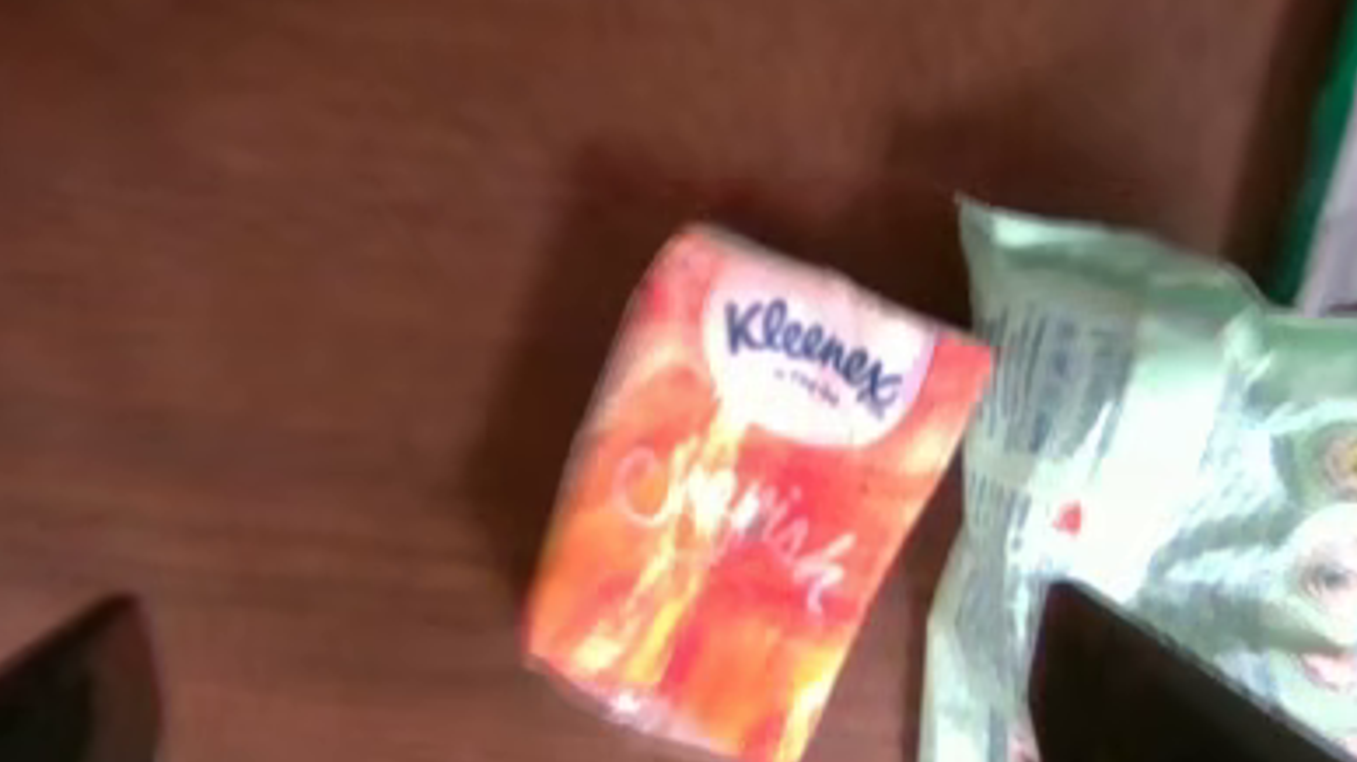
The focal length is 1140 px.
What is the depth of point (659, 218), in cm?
20.5
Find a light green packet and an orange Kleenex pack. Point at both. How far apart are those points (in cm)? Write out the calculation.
Light green packet: at (1215, 452), depth ≈ 16.8 cm
Orange Kleenex pack: at (788, 393), depth ≈ 17.7 cm
Offset across the image ≈ 6.3 cm
Depth offset = 17.7 - 16.8 = 0.9 cm
Straight-line distance = √(offset across the image² + depth offset²) = √(6.3² + 0.9²) = 6.4 cm
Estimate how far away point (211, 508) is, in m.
0.201
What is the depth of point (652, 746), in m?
0.203
